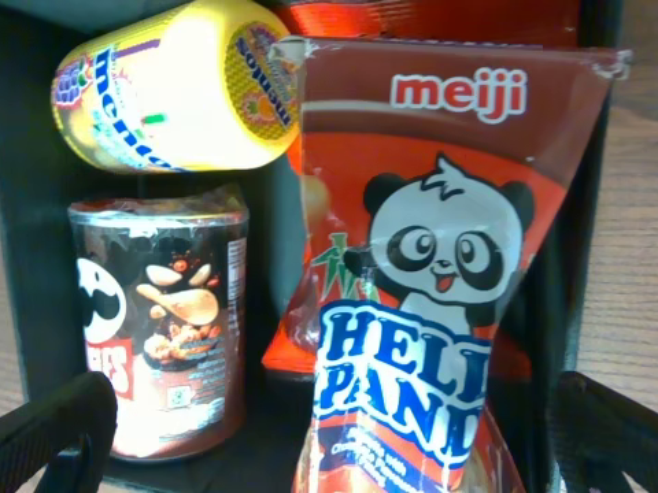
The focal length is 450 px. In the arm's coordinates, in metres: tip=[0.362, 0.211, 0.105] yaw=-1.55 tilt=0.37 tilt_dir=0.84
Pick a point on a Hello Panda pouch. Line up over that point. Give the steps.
Hello Panda pouch: pixel (448, 125)
Spot straight below the gripper: (329, 407)
Error right in the image ~ 0.022 m
Error up in the image ~ 0.058 m
Image right, in the arm's axes = (cos(yaw), sin(yaw)) = (cos(-1.55), sin(-1.55)) = (0.021, -1.000)
Image up, in the arm's axes = (-sin(yaw), cos(yaw)) = (1.000, 0.021)
Move = error right * image right + error up * image up = 0.022 * (0.021, -1.000) + 0.058 * (1.000, 0.021) = (0.058, -0.021) m
Goal = tip + move = (0.362, 0.211) + (0.058, -0.021) = (0.420, 0.190) m
Distance to move = sqrt(0.058**2 + (-0.021)**2) = 0.062 m
Lined up to begin with (within 0.02 m)? 0.062 >= 0.02, so no
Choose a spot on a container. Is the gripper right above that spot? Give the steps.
Container: pixel (159, 247)
Spot straight below the gripper: (329, 407)
Error right in the image ~ -0.080 m
Error up in the image ~ 0.021 m
Image right, in the arm's axes = (cos(yaw), sin(yaw)) = (cos(-1.55), sin(-1.55)) = (0.021, -1.000)
Image up, in the arm's axes = (-sin(yaw), cos(yaw)) = (1.000, 0.021)
Move = error right * image right + error up * image up = -0.080 * (0.021, -1.000) + 0.021 * (1.000, 0.021) = (0.019, 0.080) m
Goal = tip + move = (0.362, 0.211) + (0.019, 0.080) = (0.381, 0.291) m
Distance to move = sqrt(0.019**2 + 0.080**2) = 0.082 m
Lined up (within 0.02 m)? 0.082 >= 0.02, so no
